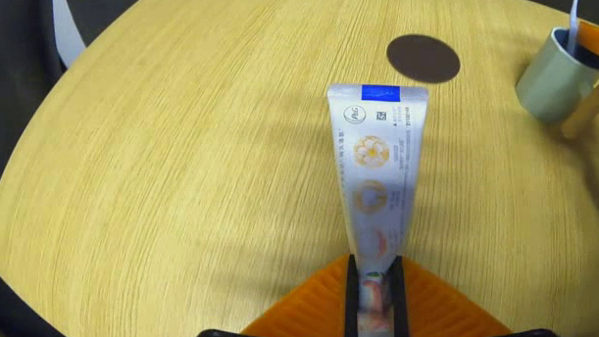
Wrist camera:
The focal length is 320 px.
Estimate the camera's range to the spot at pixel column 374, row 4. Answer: The camera is 39.2 cm from the spot at pixel column 374, row 4.
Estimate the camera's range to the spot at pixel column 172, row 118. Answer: The camera is 31.0 cm from the spot at pixel column 172, row 118.
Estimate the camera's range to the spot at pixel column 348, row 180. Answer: The camera is 12.0 cm from the spot at pixel column 348, row 180.
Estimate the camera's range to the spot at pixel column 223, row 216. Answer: The camera is 25.9 cm from the spot at pixel column 223, row 216.
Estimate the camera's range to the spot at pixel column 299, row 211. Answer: The camera is 25.8 cm from the spot at pixel column 299, row 211.
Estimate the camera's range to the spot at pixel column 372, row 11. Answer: The camera is 38.3 cm from the spot at pixel column 372, row 11.
